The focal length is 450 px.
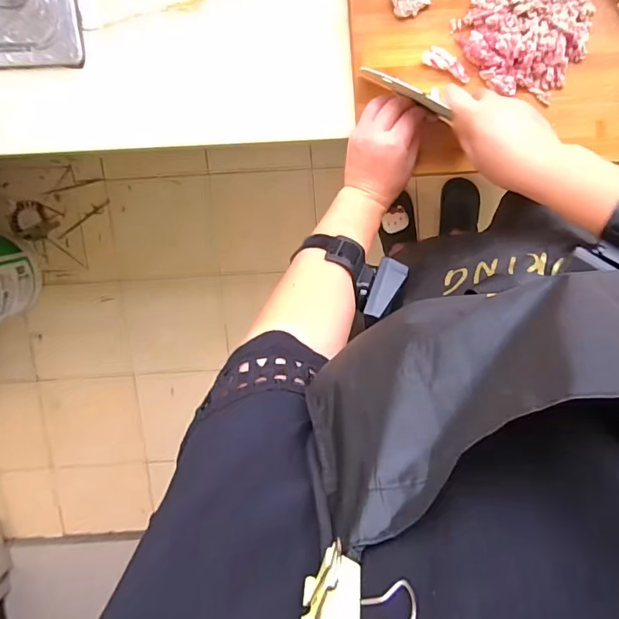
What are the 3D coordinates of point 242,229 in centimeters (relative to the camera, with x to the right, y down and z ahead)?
(-18.7, -25.5, 139.4)

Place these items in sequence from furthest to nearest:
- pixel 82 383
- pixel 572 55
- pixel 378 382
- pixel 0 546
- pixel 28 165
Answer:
pixel 0 546 → pixel 82 383 → pixel 28 165 → pixel 572 55 → pixel 378 382

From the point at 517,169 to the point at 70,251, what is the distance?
54.97 inches

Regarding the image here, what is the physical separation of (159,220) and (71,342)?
0.471m

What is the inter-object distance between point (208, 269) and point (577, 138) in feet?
3.801

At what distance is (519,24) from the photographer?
412mm

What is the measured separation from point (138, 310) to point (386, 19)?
1.241m

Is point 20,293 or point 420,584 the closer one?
point 420,584

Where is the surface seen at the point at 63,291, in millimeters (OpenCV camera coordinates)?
(-708, -77, 1484)

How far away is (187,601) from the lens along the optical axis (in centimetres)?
19.6

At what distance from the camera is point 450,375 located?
216mm

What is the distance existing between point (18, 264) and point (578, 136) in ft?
4.800

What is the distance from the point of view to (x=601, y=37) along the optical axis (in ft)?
1.392

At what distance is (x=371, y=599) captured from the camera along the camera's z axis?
170 millimetres

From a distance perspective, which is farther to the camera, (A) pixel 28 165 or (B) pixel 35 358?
(B) pixel 35 358

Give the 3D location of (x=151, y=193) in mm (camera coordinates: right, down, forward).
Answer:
(-452, -360, 1390)

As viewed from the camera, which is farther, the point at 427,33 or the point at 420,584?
the point at 427,33

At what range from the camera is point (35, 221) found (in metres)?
1.473

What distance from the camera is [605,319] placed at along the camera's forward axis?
0.179 metres

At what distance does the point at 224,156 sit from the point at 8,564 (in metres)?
1.480

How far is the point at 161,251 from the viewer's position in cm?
144.8

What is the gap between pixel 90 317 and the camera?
150.6 centimetres

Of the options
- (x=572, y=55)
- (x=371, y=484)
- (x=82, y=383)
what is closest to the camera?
(x=371, y=484)
